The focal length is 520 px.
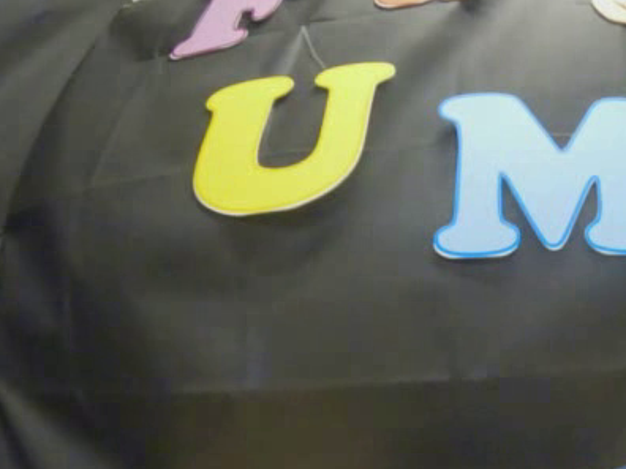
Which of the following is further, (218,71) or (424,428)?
(218,71)

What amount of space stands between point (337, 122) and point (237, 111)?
0.22 m

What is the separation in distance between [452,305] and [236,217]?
39.8cm

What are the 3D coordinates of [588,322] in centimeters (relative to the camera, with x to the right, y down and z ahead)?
(37.5, 13.1, 60.4)

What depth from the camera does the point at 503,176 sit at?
0.73m

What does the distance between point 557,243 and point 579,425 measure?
0.985 feet

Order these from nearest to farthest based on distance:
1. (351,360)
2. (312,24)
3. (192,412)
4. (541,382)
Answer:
(541,382), (351,360), (192,412), (312,24)

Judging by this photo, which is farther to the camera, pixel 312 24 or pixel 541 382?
pixel 312 24

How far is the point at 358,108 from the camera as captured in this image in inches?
34.02

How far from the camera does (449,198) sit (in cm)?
74.1

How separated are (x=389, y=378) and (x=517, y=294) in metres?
0.22

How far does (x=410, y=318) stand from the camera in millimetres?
690

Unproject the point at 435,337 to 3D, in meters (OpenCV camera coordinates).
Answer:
(0.169, 0.161, 0.669)

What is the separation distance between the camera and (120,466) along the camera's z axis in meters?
0.81

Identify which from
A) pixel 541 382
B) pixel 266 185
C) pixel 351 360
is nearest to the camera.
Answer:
pixel 541 382

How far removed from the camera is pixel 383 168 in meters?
0.80

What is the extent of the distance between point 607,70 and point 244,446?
943 mm

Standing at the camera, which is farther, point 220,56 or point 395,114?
point 220,56

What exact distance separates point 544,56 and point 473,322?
57.9 cm

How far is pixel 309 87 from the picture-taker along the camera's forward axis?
930mm

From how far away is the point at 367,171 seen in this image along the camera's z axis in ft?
2.64

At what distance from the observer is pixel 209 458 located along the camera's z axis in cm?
74.4

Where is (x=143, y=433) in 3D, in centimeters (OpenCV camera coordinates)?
(-32.7, 34.3, 79.7)
